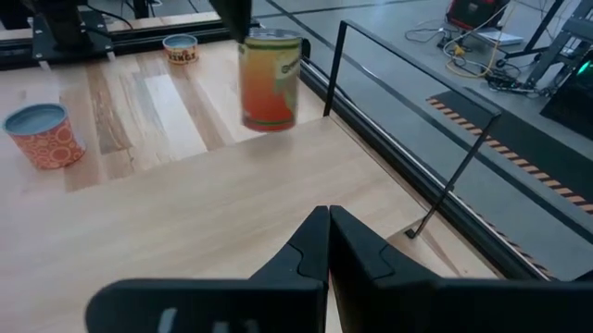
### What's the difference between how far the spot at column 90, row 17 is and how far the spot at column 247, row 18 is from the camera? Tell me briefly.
Looks like 344 mm.

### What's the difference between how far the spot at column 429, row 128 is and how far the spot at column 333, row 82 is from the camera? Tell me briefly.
Looks like 1727 mm.

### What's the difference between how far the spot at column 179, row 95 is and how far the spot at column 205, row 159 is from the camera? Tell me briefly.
Looks like 166 mm.

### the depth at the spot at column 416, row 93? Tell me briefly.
About 2429 mm from the camera.

